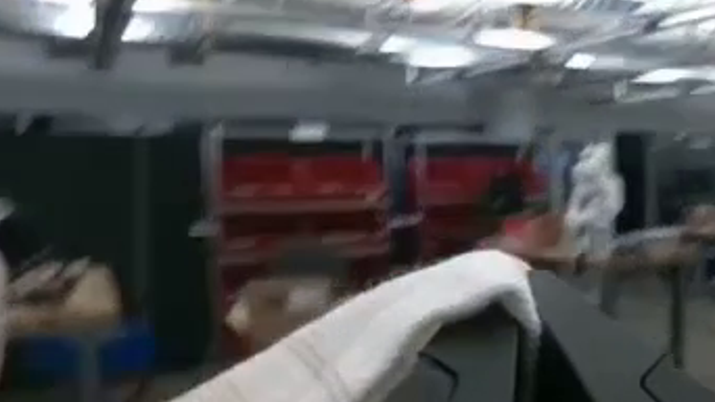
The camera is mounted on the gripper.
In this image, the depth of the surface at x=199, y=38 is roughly 472 centimetres.
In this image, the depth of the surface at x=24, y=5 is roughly 411 centimetres.
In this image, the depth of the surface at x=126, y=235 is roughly 395 centimetres.
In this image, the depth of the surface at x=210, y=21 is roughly 445 centimetres.
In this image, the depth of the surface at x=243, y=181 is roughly 414 centimetres.
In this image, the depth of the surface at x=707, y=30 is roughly 456 centimetres.
